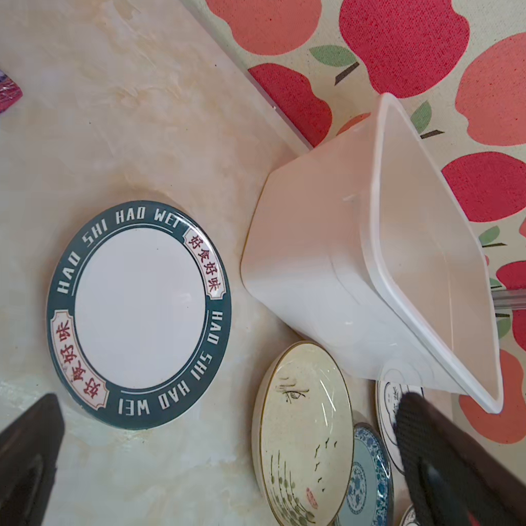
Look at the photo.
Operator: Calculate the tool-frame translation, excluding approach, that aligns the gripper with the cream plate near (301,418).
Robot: 8cm to the right, 30cm down
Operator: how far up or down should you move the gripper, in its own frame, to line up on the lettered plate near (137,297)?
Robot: 11cm down
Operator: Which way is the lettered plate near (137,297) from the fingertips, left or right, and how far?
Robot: 8cm to the left
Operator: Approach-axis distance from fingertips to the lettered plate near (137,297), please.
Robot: Roughly 18cm
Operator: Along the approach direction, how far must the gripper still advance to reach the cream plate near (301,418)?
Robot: Roughly 20cm
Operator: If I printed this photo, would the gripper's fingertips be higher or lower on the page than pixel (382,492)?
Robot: Higher
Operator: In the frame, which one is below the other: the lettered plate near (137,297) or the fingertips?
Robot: The fingertips
